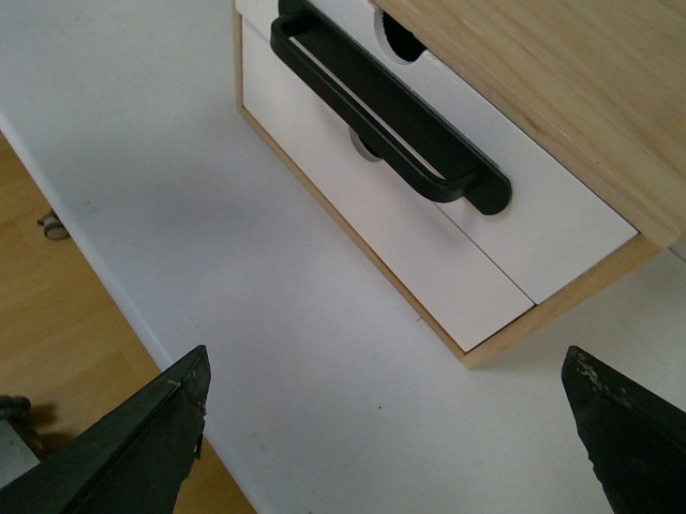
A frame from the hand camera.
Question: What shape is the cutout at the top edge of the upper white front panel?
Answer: Rounded, like a half circle

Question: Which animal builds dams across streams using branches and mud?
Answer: The beaver

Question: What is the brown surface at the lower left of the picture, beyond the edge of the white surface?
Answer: It is a wood-look floor.

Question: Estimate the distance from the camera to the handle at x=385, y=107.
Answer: 25.3 cm

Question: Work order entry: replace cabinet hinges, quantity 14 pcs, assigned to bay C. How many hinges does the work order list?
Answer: 14 pcs

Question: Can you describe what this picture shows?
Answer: A small wooden cabinet with white drawer fronts and a black handle lying across them sits on a white surface, with dark gripper fingers at the bottom corners and a wood-look floor at the left.

